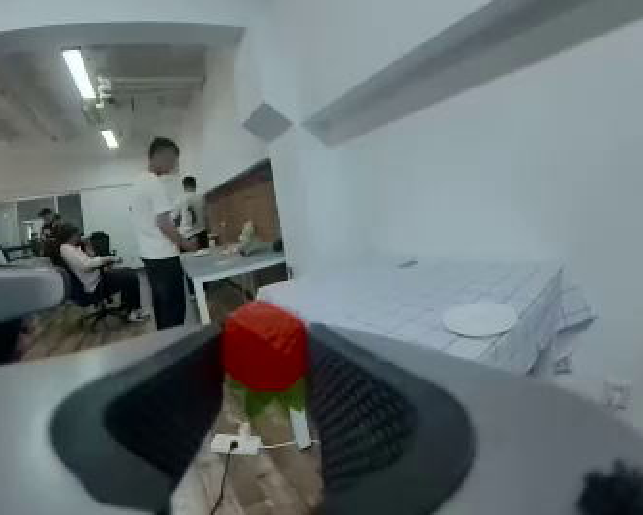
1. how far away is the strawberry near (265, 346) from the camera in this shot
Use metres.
Approximately 0.105 metres.
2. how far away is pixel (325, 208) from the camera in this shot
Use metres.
Approximately 1.532 metres.
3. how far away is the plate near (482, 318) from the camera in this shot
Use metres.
Approximately 0.615 metres.
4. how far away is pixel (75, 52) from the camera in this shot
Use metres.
Approximately 1.683 metres.
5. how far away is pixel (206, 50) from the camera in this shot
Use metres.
Approximately 2.735 metres.
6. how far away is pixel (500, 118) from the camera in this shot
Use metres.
Approximately 0.776 metres.
